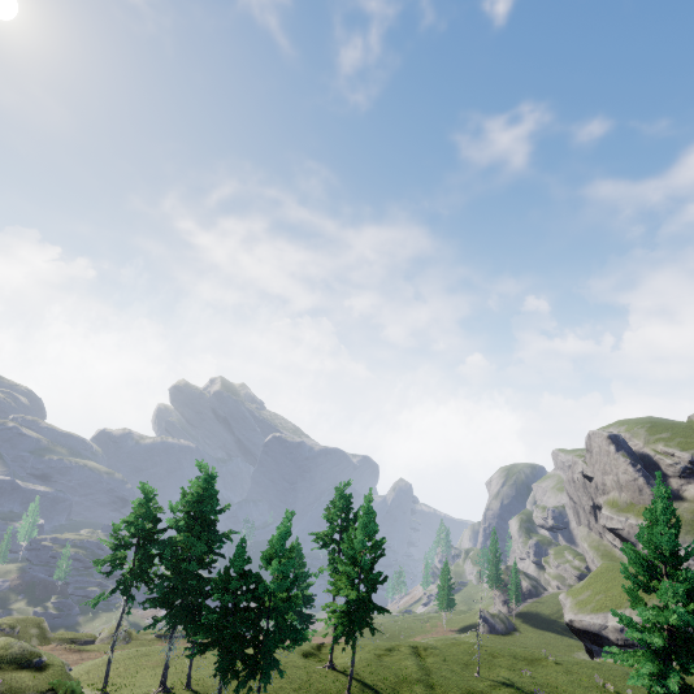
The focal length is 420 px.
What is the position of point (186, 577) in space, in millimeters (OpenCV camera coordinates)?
(-10424, 15207, 26532)

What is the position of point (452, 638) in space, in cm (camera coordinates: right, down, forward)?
(1592, 4446, 6084)

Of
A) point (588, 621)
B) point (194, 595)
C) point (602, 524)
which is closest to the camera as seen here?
point (194, 595)

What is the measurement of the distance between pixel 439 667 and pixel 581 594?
2813 cm

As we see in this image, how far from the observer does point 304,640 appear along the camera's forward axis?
23.9 meters

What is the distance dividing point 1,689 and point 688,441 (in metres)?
85.0

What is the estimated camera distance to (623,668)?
3690 centimetres

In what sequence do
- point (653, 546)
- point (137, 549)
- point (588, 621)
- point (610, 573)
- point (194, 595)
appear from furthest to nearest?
point (610, 573)
point (588, 621)
point (137, 549)
point (194, 595)
point (653, 546)

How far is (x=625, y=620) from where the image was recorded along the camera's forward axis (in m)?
19.7

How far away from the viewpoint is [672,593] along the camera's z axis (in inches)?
734

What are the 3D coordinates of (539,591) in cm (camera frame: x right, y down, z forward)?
(3683, 4748, 7739)

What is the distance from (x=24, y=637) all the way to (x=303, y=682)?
42.0 meters

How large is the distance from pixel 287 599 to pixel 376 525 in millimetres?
7929

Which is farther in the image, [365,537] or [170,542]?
[365,537]

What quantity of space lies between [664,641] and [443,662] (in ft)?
72.0

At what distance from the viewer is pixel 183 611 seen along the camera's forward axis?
2516cm

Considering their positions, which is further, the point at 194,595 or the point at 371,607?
the point at 371,607

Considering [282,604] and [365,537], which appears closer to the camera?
[282,604]

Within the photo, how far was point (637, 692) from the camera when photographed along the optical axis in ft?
105

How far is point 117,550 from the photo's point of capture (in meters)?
26.9

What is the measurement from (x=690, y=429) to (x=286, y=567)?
75.9 metres

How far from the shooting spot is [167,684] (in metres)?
26.8

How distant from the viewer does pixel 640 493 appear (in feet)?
208
